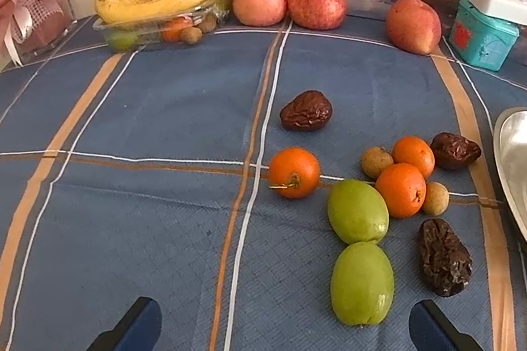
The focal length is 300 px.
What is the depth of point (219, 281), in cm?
19.1
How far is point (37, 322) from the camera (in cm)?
16.7
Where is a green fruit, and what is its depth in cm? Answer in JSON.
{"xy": [362, 276], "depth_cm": 15.9}
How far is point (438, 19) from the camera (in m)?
0.28
